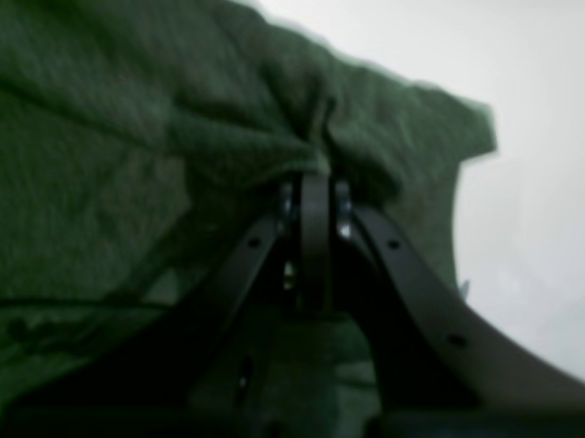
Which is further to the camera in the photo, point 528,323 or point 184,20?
point 528,323

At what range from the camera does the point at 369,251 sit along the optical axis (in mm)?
83

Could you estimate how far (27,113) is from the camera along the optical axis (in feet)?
0.362

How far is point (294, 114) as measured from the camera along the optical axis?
11.3cm

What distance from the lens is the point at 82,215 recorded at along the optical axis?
0.388ft

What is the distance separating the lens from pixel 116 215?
0.119 m

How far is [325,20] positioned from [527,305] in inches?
6.69

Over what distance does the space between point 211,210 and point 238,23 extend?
6.1 cm

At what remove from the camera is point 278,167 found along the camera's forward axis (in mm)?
112

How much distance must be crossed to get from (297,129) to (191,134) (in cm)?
3.5

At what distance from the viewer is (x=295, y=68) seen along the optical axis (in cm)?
10.7

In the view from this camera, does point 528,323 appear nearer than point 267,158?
No

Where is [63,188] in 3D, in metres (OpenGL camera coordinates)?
(-0.074, 0.010, -0.116)

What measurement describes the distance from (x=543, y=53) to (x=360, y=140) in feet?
0.288

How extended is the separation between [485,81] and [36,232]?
0.172 m

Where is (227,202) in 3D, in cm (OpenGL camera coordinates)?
(-2.2, 0.6, -12.0)

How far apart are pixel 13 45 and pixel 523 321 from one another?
0.240 meters

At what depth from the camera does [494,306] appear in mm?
164

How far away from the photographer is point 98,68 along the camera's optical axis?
106 mm

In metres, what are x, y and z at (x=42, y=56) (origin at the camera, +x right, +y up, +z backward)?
(-0.072, 0.048, -0.103)
